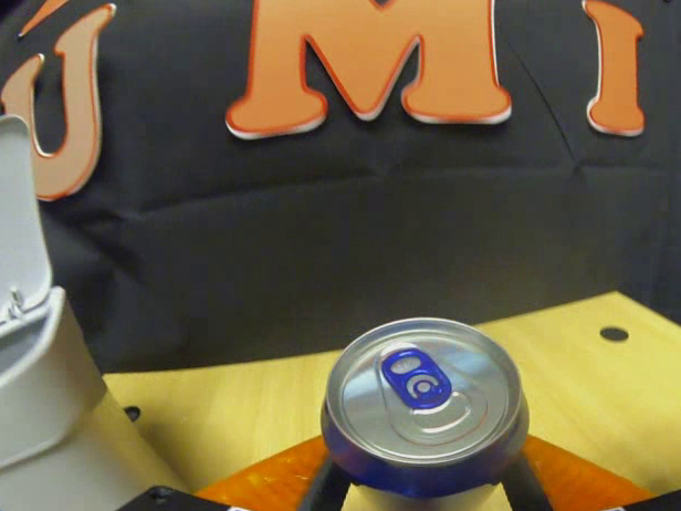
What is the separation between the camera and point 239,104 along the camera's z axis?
0.383m

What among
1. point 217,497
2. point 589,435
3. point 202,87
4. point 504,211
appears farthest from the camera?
point 504,211

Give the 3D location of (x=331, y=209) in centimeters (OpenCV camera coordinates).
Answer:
(-1.3, -6.6, 45.1)

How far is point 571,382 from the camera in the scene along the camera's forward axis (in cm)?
32.1

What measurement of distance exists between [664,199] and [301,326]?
0.672 m

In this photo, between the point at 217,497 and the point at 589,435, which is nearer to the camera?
the point at 217,497

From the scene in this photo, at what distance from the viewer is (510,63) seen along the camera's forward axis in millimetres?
363

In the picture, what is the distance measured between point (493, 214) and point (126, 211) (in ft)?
1.692

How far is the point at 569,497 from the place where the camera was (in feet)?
0.215

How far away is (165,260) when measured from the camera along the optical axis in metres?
0.468

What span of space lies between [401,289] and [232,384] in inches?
11.32

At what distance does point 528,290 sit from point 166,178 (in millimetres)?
562

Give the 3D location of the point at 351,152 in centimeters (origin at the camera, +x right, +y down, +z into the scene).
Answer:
(0.8, -14.3, 41.7)

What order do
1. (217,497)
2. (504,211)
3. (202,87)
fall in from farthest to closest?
1. (504,211)
2. (202,87)
3. (217,497)

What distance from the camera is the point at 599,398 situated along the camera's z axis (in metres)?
0.280

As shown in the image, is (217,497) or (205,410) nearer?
(217,497)

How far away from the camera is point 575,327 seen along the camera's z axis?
423mm

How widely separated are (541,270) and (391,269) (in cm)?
23.7

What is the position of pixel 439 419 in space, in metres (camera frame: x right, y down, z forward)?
(0.026, 0.052, 0.086)

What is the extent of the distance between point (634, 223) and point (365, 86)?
50.1 cm

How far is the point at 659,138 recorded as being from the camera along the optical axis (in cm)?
36.3

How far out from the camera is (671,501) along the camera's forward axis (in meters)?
0.038
